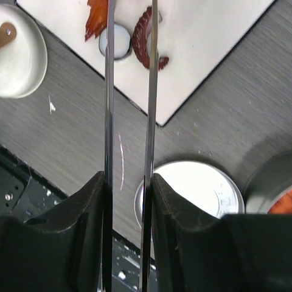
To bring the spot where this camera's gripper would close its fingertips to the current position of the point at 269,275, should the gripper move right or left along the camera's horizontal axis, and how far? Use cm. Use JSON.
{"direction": "right", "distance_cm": 2.7}

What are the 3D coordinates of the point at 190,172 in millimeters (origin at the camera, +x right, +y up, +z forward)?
(55, -34, 304)

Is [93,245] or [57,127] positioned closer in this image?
[93,245]

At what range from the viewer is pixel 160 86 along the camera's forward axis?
26.2 cm

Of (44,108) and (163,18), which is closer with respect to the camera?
(163,18)

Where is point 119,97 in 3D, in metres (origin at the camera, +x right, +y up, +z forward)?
(-0.033, 0.060, 0.290)

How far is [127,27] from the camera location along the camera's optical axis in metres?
0.253

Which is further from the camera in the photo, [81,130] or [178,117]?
[81,130]

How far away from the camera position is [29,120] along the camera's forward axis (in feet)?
1.047

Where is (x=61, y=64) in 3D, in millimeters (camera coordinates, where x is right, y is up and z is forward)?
(-104, 100, 288)

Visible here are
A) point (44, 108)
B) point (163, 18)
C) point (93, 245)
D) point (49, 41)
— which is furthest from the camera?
point (44, 108)

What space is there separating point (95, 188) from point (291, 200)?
248mm

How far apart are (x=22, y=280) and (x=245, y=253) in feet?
0.114

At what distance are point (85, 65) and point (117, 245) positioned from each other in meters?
0.262

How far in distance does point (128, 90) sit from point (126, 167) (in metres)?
0.104

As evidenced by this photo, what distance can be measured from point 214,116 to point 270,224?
0.257 meters

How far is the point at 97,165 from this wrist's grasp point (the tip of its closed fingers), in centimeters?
18.4

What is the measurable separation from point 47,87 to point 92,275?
10.71 inches

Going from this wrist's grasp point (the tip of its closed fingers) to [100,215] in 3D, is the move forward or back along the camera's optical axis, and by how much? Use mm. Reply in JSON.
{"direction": "back", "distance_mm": 46}

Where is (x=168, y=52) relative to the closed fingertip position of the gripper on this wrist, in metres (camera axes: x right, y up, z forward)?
(0.034, 0.118, 0.106)

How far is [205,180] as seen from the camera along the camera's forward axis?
0.998ft

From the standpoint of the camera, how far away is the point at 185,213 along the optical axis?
3.27 inches

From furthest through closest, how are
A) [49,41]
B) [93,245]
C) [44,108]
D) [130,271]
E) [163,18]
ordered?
[130,271] > [44,108] > [49,41] > [163,18] > [93,245]

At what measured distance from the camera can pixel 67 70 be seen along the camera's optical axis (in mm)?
290

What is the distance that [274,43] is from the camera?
0.249 m

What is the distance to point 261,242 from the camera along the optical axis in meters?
0.033

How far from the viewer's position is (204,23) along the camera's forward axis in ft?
0.796
